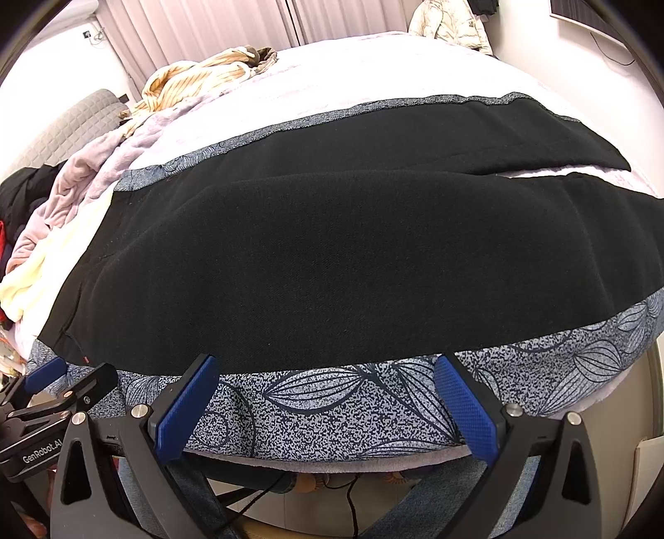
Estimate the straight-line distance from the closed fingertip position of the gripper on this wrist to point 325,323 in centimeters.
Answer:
1.7

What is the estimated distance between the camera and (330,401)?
11.3 centimetres

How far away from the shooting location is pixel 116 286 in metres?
0.166

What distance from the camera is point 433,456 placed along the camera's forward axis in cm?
9.7

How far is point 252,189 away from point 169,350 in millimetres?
112

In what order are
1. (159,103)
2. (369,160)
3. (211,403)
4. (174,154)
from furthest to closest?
(159,103) → (174,154) → (369,160) → (211,403)

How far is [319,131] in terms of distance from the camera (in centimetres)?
24.2

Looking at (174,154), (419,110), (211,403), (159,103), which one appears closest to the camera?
(211,403)

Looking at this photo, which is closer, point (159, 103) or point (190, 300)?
point (190, 300)

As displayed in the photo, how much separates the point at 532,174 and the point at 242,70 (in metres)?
1.028

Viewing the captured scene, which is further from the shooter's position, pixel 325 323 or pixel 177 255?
pixel 177 255

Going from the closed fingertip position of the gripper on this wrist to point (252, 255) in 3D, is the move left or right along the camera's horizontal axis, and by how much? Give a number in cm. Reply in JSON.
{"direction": "left", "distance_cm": 4.0}

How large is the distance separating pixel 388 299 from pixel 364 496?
64.2cm

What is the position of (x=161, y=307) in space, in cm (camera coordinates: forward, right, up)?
(14.2, -10.8, -1.7)

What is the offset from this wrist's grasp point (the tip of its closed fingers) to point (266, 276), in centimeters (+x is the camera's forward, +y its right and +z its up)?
(0.2, -3.2, 3.9)

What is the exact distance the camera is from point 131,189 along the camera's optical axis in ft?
1.016

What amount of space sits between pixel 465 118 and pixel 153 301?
1.067 feet

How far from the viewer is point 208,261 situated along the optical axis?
0.455 ft

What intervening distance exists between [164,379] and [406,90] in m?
0.430

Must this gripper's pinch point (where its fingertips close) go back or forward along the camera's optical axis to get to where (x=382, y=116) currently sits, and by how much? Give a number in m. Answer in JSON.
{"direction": "forward", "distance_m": 0.102}

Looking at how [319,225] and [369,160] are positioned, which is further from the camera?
[369,160]

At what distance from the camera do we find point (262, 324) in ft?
0.422

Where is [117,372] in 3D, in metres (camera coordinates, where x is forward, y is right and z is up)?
(0.136, -0.158, -0.069)

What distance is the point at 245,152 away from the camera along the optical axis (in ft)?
0.838

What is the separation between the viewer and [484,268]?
11.2cm

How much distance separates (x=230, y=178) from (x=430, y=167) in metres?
0.186

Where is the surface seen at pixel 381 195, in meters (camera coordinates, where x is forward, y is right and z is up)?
(0.127, 0.029, 0.046)
